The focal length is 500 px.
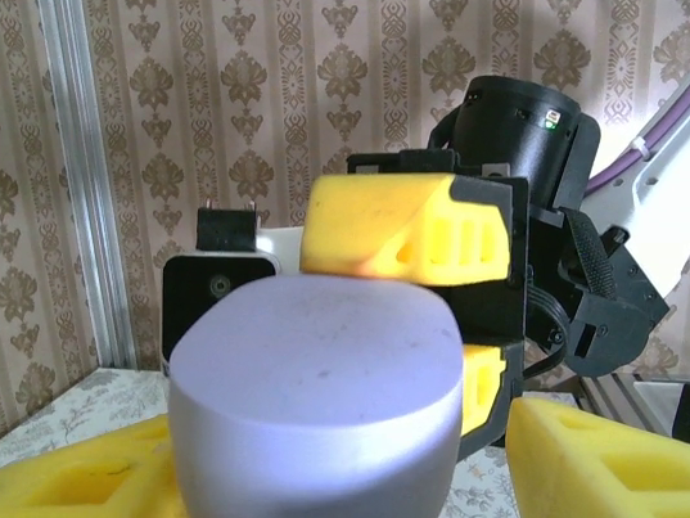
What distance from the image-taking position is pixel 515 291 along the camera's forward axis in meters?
0.15

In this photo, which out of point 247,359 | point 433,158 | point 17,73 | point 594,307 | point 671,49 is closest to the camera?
point 247,359

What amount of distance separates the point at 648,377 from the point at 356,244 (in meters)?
0.74

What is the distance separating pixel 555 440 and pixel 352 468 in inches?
1.50

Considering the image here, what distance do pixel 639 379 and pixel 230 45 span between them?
2.392 ft

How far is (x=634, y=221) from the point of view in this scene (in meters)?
0.26

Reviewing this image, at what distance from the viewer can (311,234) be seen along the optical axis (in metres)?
0.10

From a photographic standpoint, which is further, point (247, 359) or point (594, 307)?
point (594, 307)

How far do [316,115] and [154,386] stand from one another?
17.87 inches

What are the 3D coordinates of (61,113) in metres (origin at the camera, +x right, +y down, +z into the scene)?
(-0.412, -0.211, 0.722)

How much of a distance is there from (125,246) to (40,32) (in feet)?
1.06

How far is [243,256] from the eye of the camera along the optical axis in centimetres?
18.3

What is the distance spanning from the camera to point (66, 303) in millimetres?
751

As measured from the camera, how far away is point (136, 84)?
72.5 centimetres

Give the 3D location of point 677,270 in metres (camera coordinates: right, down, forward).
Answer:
(0.184, 0.006, 0.270)

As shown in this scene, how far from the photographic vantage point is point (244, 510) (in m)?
0.06

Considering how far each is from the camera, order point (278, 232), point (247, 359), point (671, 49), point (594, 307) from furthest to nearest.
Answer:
1. point (671, 49)
2. point (594, 307)
3. point (278, 232)
4. point (247, 359)

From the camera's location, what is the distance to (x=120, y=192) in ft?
2.55

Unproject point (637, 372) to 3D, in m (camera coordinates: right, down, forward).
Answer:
(0.412, 0.159, 0.695)

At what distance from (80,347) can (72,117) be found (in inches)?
13.72

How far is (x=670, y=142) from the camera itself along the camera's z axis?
27.3cm

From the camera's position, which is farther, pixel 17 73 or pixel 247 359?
pixel 17 73

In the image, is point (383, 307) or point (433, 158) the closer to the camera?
point (383, 307)
